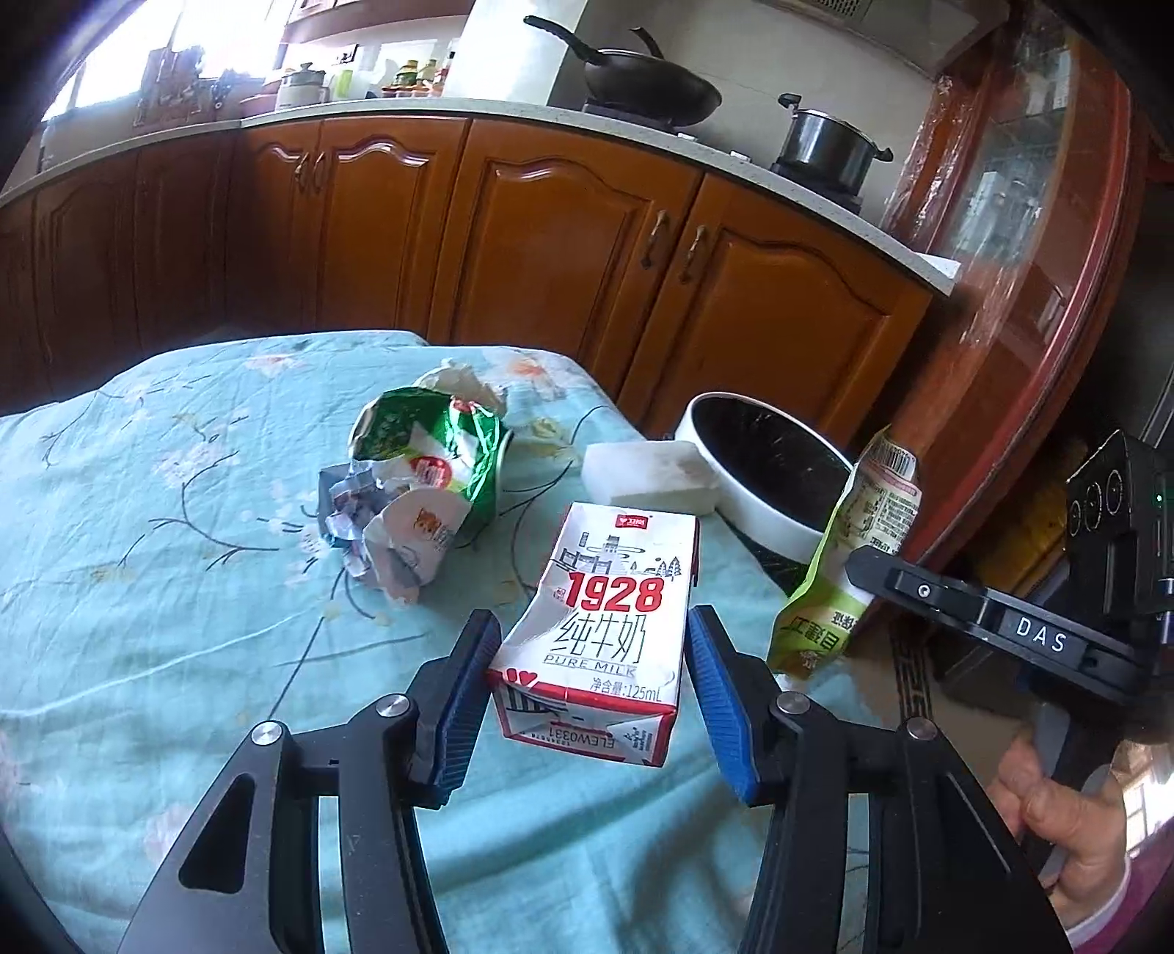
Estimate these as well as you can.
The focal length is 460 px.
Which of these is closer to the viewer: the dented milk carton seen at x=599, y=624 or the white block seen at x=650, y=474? the dented milk carton
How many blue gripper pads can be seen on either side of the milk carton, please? Two pads
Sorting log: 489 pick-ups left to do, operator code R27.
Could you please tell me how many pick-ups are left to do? There are 489 pick-ups left to do.
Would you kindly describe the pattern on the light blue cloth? It has a print of flowers and thin, dark branches.
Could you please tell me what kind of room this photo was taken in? A kitchen
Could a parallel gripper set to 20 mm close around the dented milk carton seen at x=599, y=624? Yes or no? no
